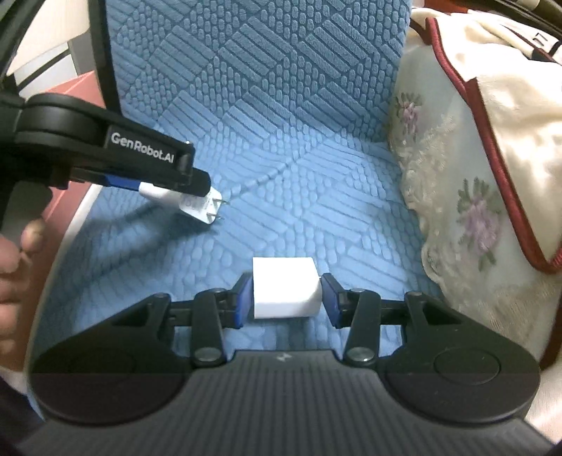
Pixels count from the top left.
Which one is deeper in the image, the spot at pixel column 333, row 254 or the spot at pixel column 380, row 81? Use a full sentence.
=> Between the spot at pixel column 380, row 81 and the spot at pixel column 333, row 254, the greater distance from the camera belongs to the spot at pixel column 380, row 81.
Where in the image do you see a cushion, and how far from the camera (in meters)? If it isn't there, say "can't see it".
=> column 281, row 140, 0.312 m
